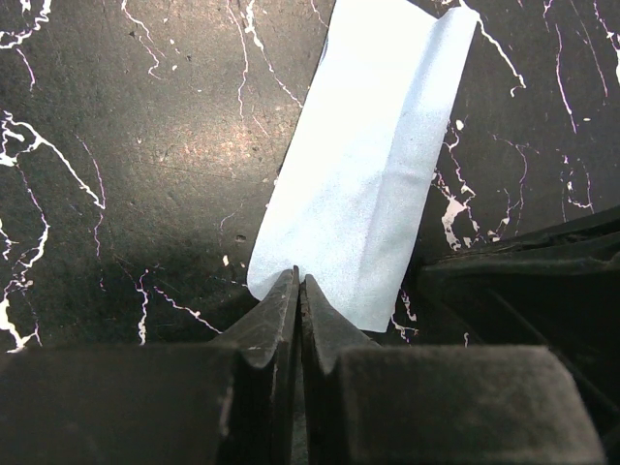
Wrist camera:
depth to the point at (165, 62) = 13.5cm
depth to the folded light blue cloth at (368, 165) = 15.9cm
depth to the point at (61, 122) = 12.6cm
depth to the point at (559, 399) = 3.1cm
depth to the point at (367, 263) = 16.1cm
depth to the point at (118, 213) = 13.3cm
